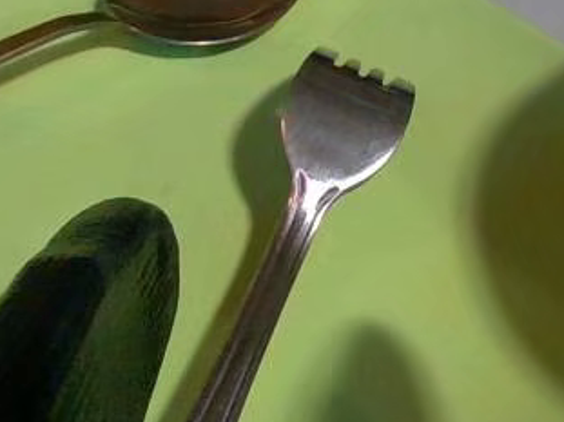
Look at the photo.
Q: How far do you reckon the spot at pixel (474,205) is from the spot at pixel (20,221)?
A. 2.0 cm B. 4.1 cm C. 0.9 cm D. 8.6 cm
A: D
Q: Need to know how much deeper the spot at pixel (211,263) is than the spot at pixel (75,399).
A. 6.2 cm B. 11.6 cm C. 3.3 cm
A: A
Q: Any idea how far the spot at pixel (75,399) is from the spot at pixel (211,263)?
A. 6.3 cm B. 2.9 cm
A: A
